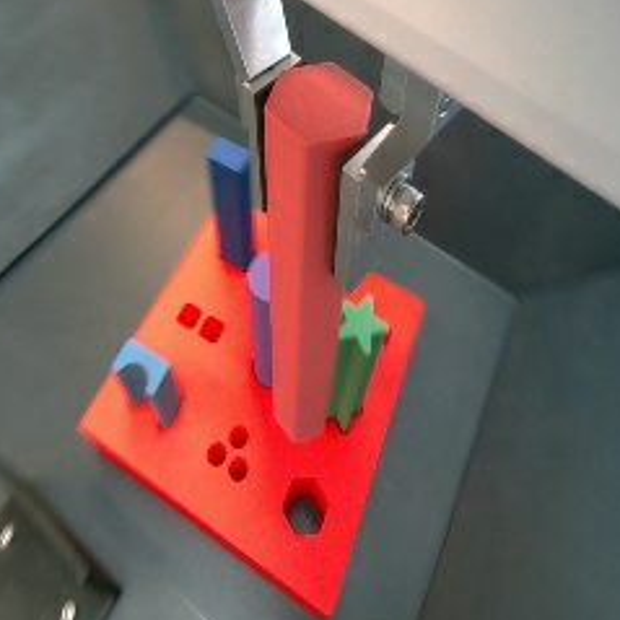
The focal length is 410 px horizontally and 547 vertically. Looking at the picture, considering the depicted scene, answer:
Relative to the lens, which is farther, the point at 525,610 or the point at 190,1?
the point at 190,1

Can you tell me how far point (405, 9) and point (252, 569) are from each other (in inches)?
13.36

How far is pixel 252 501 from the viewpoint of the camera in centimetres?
31.2

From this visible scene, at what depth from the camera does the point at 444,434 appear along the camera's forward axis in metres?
0.400

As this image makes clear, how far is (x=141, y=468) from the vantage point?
31.6cm

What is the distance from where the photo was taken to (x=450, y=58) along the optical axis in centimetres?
7.0

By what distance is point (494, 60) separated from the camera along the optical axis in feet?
0.213

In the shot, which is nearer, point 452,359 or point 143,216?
point 452,359

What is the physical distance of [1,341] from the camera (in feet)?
1.325

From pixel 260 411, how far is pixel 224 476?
49mm

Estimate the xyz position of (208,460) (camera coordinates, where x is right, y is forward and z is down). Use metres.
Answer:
(-0.084, 0.332, 0.093)

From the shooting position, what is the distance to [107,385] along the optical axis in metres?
0.342

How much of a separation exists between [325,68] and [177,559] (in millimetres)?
320

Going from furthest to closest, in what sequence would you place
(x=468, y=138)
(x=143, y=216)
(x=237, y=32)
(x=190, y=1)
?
1. (x=190, y=1)
2. (x=143, y=216)
3. (x=468, y=138)
4. (x=237, y=32)

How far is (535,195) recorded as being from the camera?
40.8cm

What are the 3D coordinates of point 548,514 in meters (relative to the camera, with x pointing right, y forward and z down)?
(0.180, 0.310, 0.116)

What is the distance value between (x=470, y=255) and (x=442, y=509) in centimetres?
22.6

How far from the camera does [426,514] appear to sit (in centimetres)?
36.7

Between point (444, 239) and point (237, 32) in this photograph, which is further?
point (444, 239)

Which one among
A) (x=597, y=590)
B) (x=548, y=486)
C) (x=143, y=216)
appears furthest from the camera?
(x=143, y=216)

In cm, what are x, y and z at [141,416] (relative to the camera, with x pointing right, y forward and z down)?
(-14.1, 33.3, 6.7)

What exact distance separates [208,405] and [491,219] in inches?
13.02

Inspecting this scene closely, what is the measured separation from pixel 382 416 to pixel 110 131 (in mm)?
432
